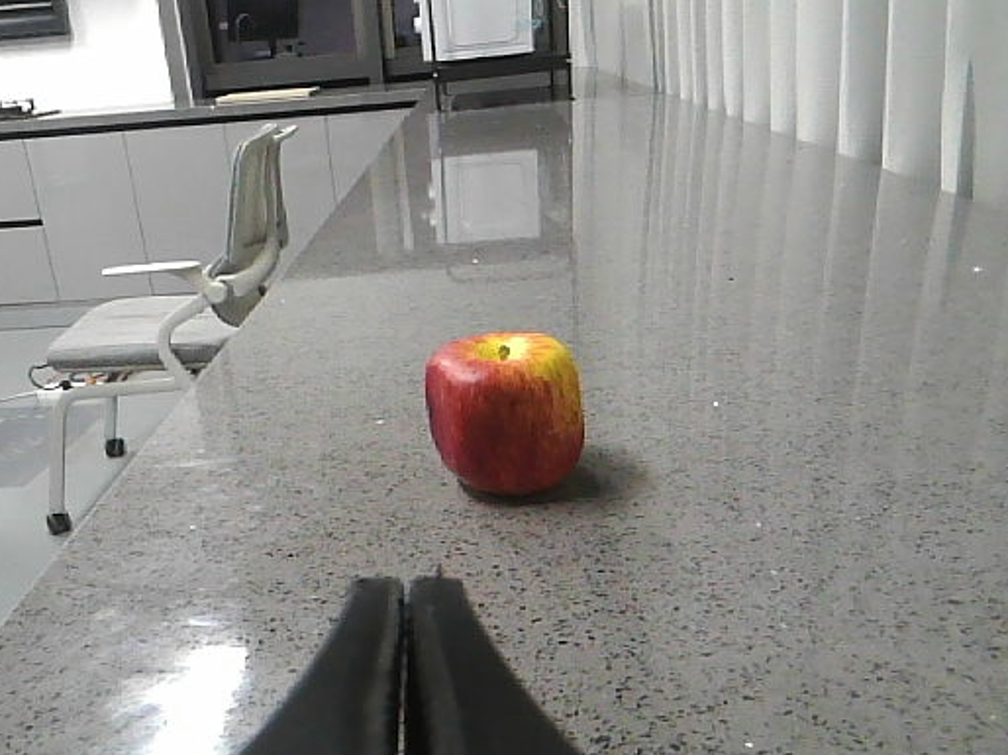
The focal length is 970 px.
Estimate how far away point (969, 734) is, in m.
0.273
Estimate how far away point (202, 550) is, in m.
0.411
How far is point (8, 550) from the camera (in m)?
2.293
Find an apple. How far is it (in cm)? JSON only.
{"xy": [506, 412], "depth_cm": 41.0}
